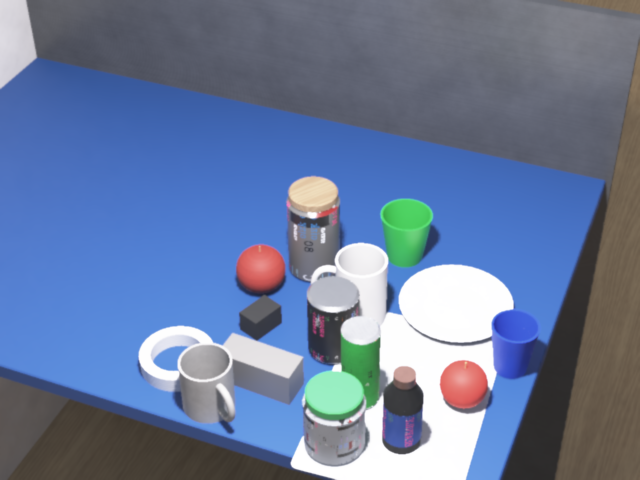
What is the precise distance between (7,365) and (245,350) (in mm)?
352

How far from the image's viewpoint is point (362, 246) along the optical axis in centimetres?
166.5

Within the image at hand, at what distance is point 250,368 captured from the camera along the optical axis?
1.56 m

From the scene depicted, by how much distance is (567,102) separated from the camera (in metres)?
1.91

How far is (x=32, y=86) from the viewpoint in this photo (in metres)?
2.22

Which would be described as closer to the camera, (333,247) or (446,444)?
(446,444)

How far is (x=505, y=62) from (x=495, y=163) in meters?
0.19

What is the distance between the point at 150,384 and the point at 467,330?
467 millimetres

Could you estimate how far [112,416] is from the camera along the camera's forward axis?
8.996 feet

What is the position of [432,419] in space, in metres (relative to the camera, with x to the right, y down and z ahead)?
(0.153, 0.245, 1.546)

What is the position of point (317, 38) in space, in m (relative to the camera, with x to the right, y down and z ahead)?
(-0.004, -0.359, 2.020)

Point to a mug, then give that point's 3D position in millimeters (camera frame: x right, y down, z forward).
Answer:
(210, 393), at (-146, 204, 1509)

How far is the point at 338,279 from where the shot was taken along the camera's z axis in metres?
1.60

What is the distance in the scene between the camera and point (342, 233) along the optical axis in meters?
1.86

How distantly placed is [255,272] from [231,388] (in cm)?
22.8

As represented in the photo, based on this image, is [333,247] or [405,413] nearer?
[405,413]

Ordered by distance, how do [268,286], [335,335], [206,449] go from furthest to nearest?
[206,449] → [268,286] → [335,335]

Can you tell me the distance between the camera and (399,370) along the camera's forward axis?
144.3 cm

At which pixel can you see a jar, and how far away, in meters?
[312, 226], 1.692 meters
